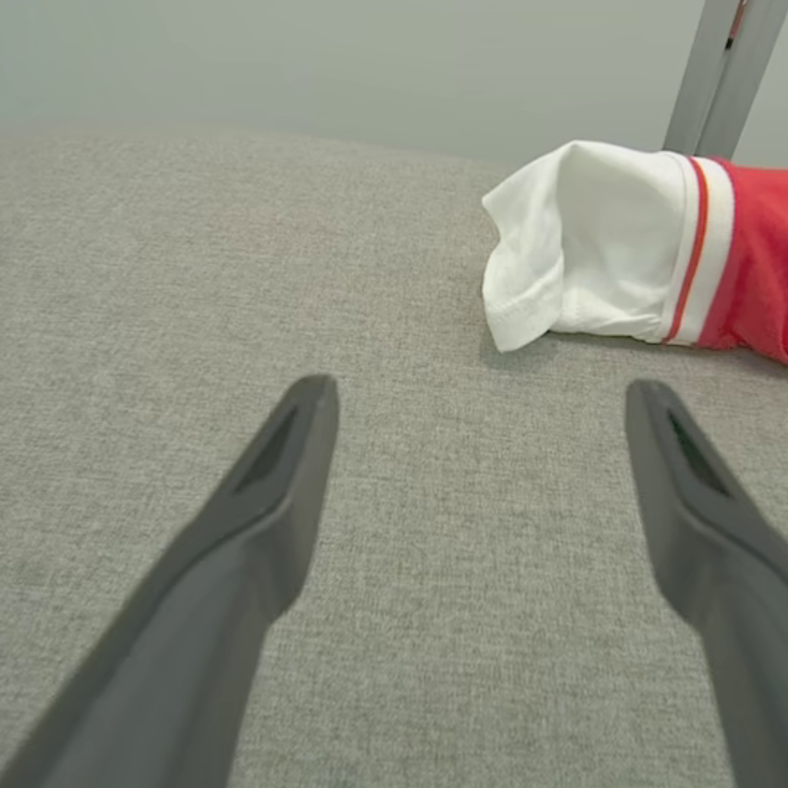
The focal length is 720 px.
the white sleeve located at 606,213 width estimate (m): 0.081
